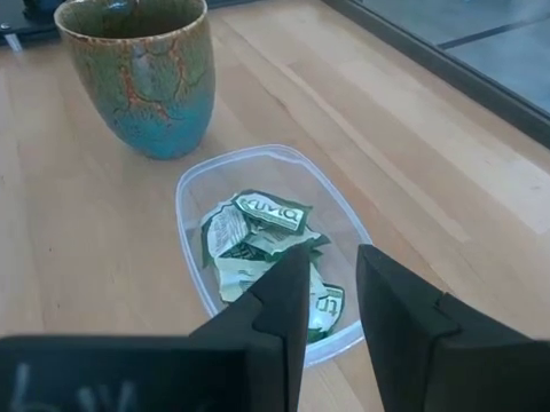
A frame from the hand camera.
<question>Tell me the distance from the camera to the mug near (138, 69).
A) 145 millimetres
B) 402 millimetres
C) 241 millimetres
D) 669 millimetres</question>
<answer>C) 241 millimetres</answer>
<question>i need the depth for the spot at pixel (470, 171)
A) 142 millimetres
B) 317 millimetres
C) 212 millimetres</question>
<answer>B) 317 millimetres</answer>
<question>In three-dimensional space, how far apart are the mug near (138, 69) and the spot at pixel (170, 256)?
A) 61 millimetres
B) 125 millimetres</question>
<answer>B) 125 millimetres</answer>
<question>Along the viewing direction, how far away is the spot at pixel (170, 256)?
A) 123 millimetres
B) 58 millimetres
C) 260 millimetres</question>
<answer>C) 260 millimetres</answer>
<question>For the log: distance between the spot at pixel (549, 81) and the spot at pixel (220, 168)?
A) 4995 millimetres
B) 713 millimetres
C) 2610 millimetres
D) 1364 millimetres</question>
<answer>C) 2610 millimetres</answer>
